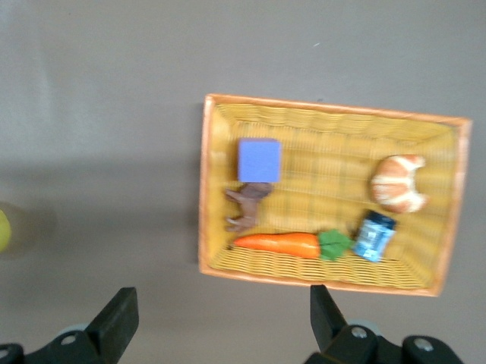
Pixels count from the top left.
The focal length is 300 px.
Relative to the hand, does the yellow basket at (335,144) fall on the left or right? right
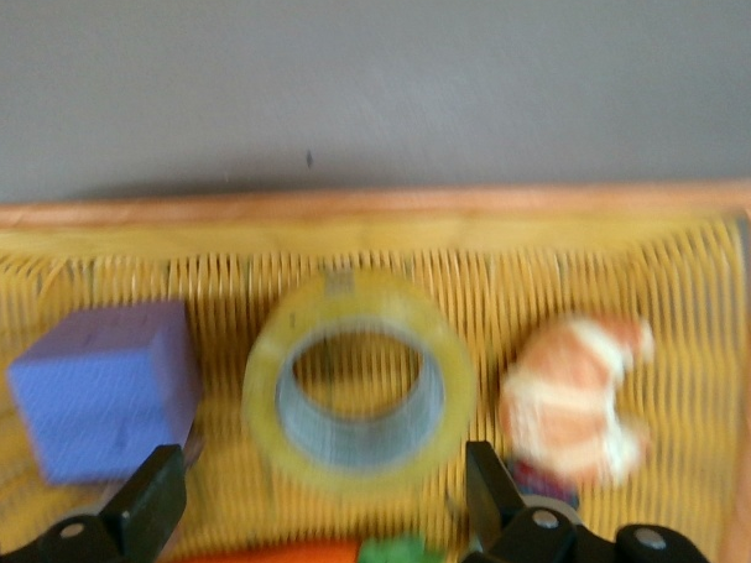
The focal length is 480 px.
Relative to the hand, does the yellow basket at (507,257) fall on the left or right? right
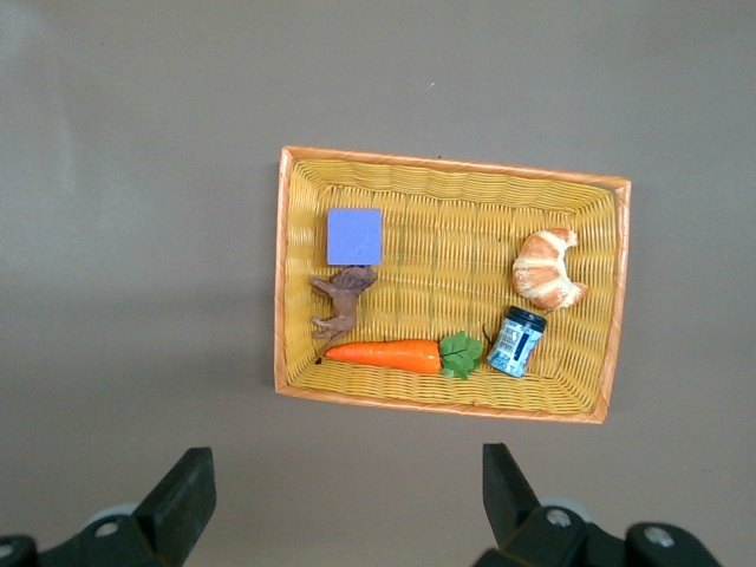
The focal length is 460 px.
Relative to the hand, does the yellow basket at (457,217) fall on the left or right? right
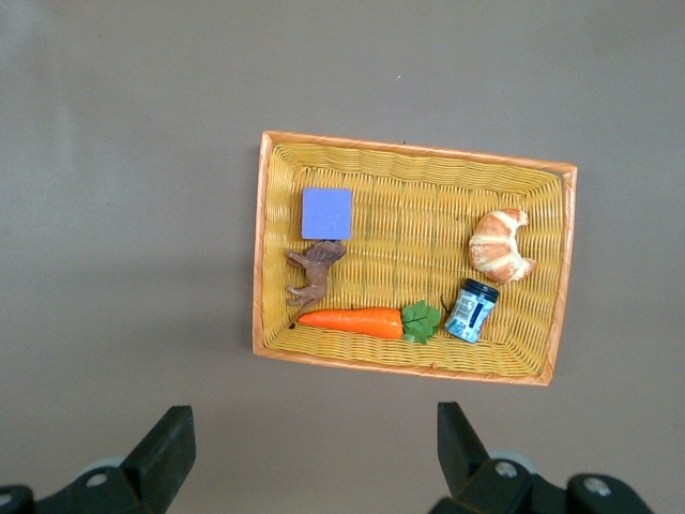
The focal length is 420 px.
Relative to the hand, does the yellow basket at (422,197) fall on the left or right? right
